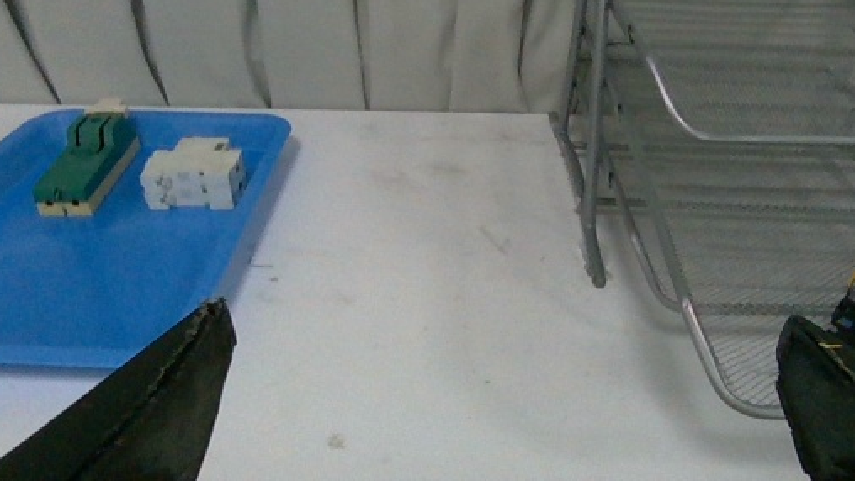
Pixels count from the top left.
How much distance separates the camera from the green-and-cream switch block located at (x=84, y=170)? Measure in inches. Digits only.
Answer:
22.8
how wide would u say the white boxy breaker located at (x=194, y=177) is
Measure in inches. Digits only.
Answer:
3.3
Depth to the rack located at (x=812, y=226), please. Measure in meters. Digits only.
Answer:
0.570
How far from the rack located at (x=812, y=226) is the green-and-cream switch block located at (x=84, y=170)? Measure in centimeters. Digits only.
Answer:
62.7
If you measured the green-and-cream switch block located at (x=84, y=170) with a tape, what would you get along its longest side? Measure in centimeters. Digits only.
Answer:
12.0
